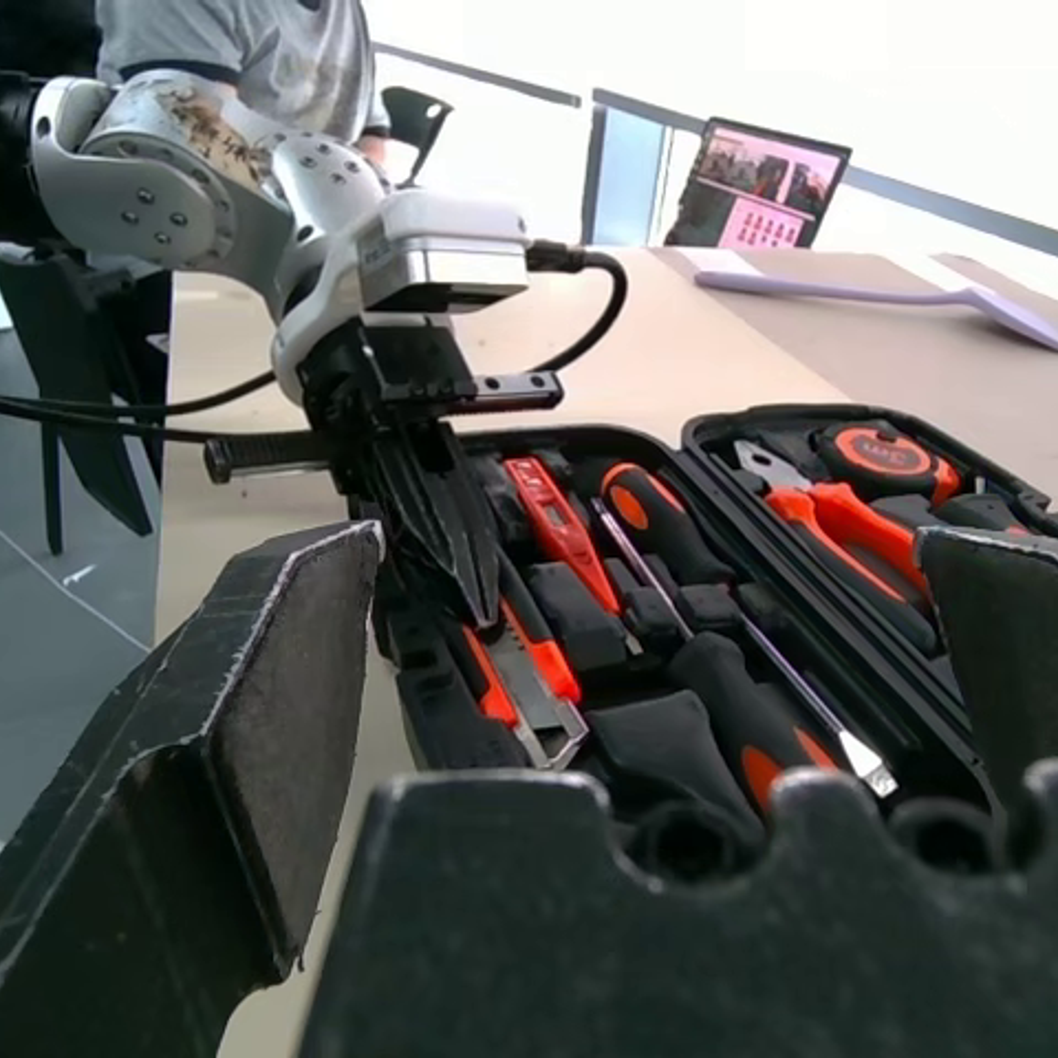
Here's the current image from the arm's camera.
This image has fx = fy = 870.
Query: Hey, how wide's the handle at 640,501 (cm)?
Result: Roughly 2.4 centimetres.
